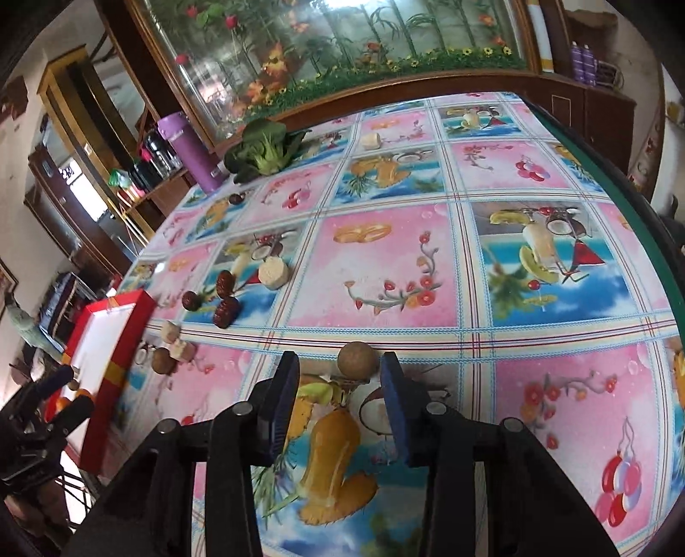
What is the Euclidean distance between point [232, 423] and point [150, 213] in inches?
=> Approx. 95.0 inches
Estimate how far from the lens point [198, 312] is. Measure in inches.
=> Approx. 10.0 inches
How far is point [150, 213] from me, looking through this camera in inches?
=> Approx. 69.3 inches
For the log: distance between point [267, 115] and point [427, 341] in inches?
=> Approx. 56.6 inches
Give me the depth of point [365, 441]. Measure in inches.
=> Approx. 5.0 inches
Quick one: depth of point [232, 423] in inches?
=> Approx. 2.7 inches
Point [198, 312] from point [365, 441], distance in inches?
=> Approx. 8.5 inches
